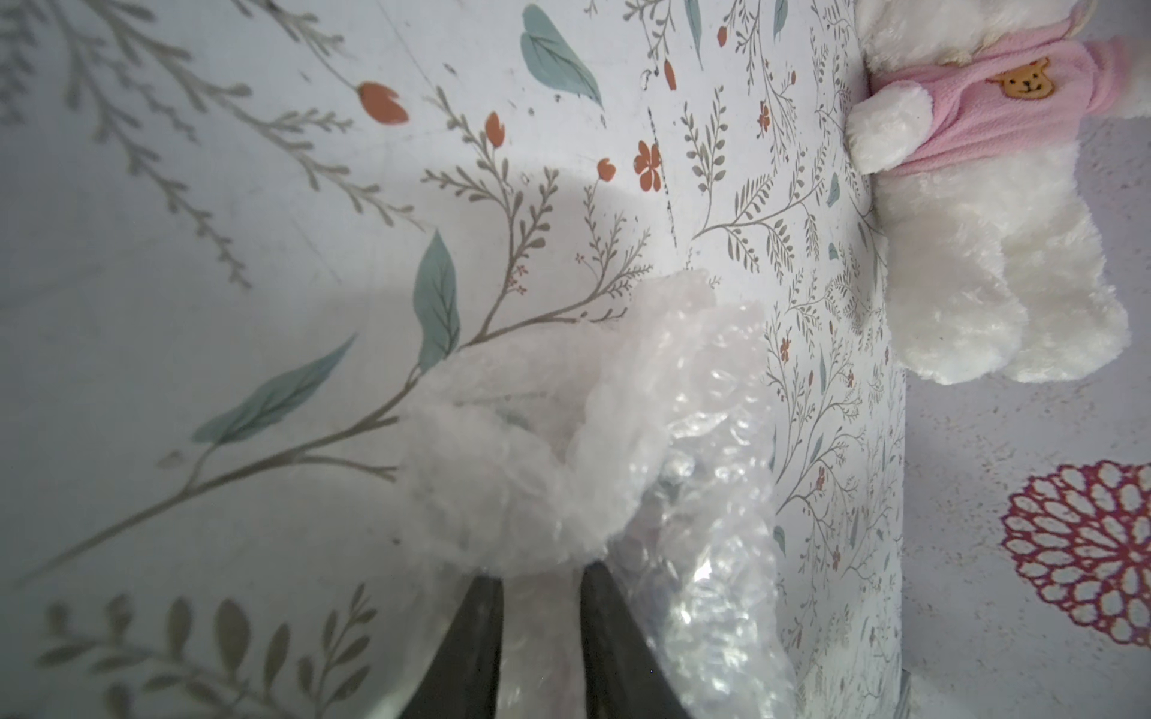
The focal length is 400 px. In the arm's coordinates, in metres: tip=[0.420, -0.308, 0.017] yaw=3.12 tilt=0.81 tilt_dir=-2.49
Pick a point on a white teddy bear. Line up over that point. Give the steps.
White teddy bear: at (971, 248)
Going straight down, the gripper lands at: (504, 554)
Gap right in the picture ~ 0.344 m
Gap up in the picture ~ 0.120 m
Picture right, in the arm's axes = (cos(yaw), sin(yaw)) = (cos(3.12), sin(3.12)) = (-1.000, 0.022)
Picture up, in the arm's axes = (-sin(yaw), cos(yaw)) = (-0.022, -1.000)
Move = gap right * picture right + gap up * picture up = 0.344 * (-1.000, 0.022) + 0.120 * (-0.022, -1.000) = (-0.347, -0.112) m
Goal = tip + move = (0.420, -0.308) + (-0.347, -0.112) = (0.073, -0.420) m
Distance to move = sqrt((-0.347)**2 + (-0.112)**2) = 0.365 m
Lined up before moving (within 0.02 m)? 0.365 >= 0.02, so no
